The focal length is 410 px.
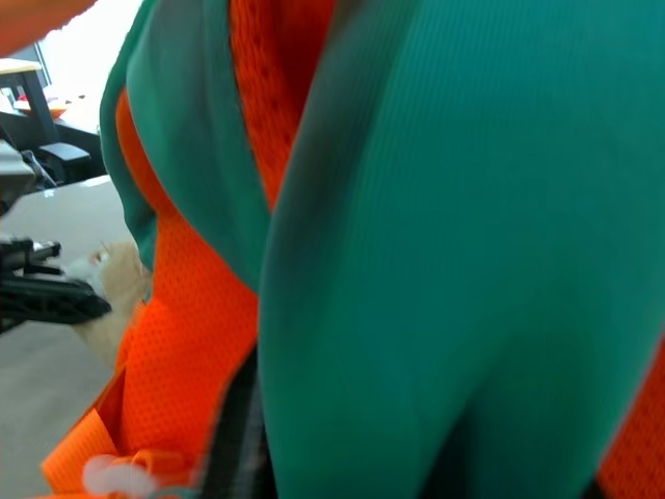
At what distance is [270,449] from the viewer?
0.059 metres

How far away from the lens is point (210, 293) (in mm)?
96

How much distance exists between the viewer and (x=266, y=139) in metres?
0.069
